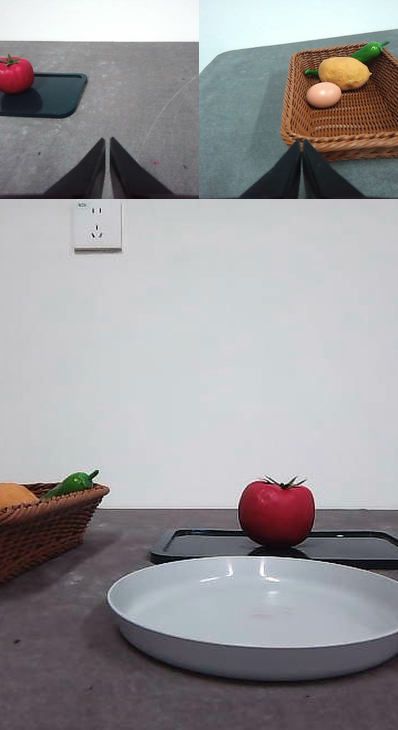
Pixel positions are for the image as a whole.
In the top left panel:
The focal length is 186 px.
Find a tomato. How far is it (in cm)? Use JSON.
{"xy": [11, 74], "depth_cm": 35.3}
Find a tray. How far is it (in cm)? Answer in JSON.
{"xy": [54, 97], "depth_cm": 37.3}
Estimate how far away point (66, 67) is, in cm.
50.0
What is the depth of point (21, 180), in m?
0.23
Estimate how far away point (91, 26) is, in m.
0.66
